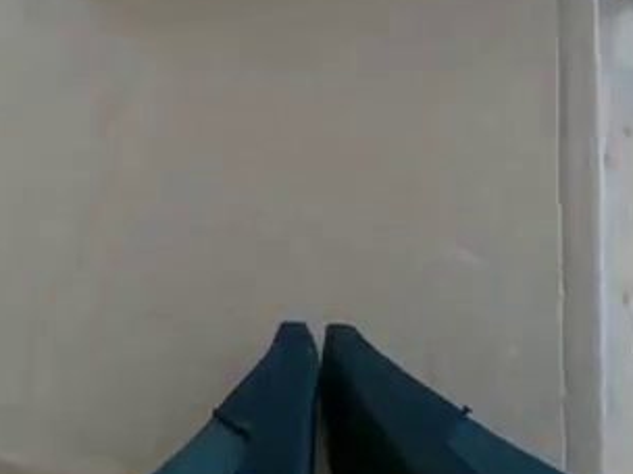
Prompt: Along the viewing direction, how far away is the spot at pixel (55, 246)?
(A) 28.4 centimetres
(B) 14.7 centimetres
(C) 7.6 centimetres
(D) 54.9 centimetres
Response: (B) 14.7 centimetres

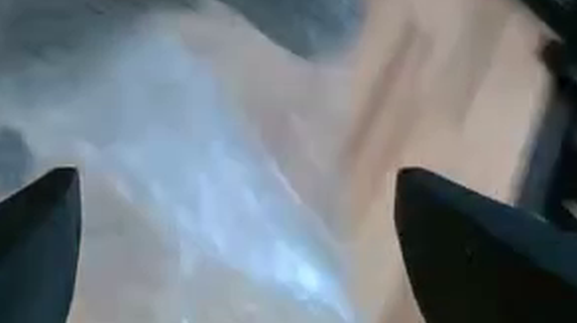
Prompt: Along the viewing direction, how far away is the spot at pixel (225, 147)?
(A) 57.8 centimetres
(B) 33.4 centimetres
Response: (B) 33.4 centimetres

